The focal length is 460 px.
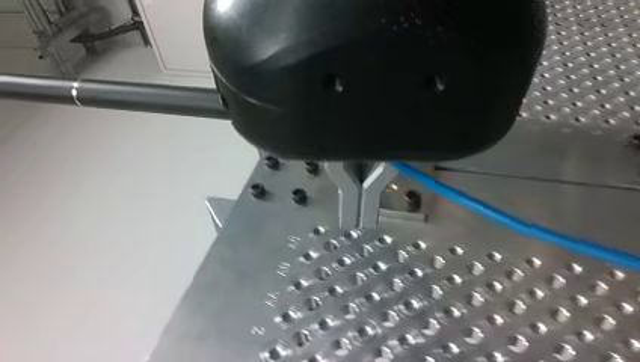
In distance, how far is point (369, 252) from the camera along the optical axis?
265 millimetres

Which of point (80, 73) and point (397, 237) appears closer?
point (397, 237)

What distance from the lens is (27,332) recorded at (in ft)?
3.580

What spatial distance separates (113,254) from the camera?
1234mm

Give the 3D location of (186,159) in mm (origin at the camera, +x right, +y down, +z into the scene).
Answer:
(-448, -117, 1482)

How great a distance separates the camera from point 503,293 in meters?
0.236

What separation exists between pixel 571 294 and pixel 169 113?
397mm

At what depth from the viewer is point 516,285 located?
9.41 inches

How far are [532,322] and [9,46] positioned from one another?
263.9 centimetres

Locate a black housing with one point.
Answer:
(378, 74)

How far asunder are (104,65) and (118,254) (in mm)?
1064

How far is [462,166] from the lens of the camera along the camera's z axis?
30.8cm

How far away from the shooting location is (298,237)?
27.6 centimetres

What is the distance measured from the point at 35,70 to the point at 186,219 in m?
1.243

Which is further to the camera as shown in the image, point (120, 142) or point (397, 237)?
point (120, 142)

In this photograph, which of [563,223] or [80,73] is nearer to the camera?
[563,223]

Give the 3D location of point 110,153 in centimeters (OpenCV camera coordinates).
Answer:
(-72.0, -14.2, 154.7)

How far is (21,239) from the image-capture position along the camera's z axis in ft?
4.312
